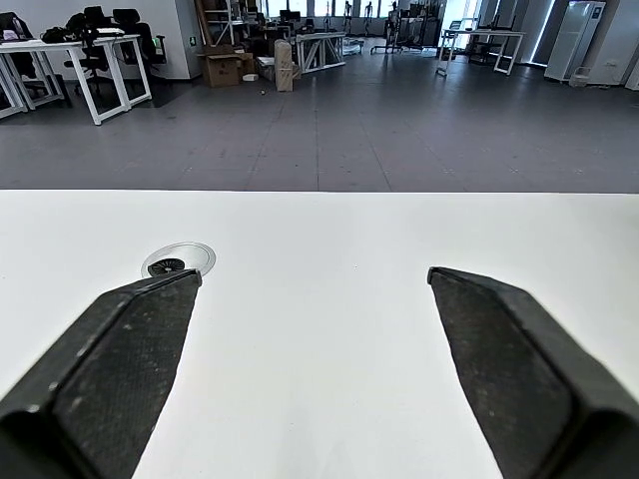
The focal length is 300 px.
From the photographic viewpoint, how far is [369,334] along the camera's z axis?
20.9cm

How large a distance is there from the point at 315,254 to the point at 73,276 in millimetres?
201

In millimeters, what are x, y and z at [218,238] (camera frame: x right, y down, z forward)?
(-95, -20, 292)

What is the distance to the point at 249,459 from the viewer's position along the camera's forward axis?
15.0cm

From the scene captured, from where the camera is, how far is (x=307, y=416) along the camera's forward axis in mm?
167

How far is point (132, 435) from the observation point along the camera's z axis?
6.4cm

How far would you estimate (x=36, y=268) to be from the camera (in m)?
0.258

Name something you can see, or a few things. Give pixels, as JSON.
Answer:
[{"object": "round grommet", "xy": [178, 263]}]

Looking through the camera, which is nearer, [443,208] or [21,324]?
[21,324]

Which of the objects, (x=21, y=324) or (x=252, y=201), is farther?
(x=252, y=201)

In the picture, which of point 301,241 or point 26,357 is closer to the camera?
point 26,357

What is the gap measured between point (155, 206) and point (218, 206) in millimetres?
69

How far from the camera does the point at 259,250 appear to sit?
0.912 feet

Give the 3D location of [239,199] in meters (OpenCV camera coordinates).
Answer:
(-0.089, -0.069, 0.349)

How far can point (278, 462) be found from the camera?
5.87 inches

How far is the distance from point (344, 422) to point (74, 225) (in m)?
0.321

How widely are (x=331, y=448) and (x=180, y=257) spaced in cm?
19.7

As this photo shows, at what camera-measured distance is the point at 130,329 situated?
2.57 inches
